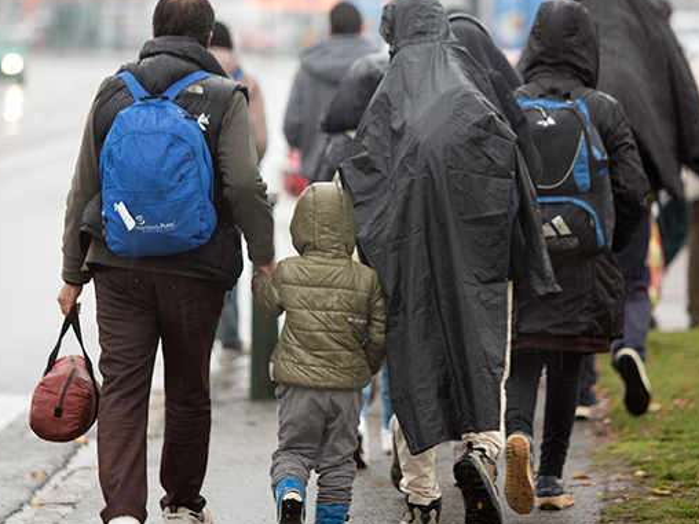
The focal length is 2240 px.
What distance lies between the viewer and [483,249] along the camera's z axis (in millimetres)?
7936

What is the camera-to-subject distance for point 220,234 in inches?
314

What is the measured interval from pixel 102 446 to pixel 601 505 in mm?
2381

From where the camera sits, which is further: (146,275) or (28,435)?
(28,435)

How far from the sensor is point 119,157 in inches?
296

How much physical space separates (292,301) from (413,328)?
0.44 meters

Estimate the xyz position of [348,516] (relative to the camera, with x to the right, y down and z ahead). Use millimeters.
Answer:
(-3, 992, 8755)

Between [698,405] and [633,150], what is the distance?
3419 millimetres

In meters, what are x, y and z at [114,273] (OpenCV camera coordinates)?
(-0.82, 0.04, 7.88)

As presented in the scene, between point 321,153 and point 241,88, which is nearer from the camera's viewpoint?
point 241,88

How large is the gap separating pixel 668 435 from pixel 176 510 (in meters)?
3.59

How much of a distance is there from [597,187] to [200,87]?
1.83 m

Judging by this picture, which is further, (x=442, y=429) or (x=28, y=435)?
(x=28, y=435)

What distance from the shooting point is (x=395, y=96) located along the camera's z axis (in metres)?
8.07

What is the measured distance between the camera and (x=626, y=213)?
924cm

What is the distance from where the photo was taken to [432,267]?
7.95 m

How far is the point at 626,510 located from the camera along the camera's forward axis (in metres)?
8.95

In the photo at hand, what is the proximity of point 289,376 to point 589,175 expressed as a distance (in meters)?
1.64

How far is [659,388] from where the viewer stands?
13.2 metres

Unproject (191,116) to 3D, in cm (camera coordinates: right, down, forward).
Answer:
(-54, -50, 775)

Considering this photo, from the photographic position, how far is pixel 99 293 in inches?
314
